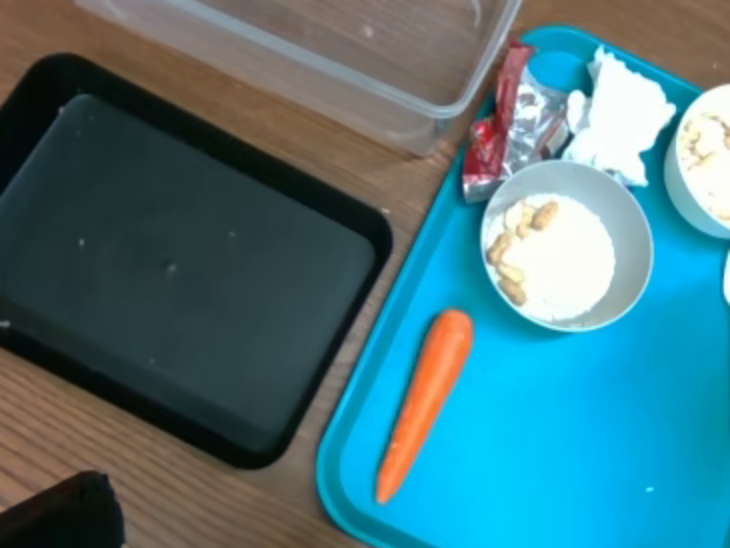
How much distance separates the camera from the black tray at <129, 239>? 0.466 meters.
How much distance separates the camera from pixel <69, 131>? 0.481 meters.
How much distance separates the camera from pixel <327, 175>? 0.482 meters.
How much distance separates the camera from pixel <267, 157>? 0.465 meters.
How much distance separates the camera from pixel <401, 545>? 0.424 meters.
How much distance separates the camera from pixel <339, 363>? 0.450 meters.
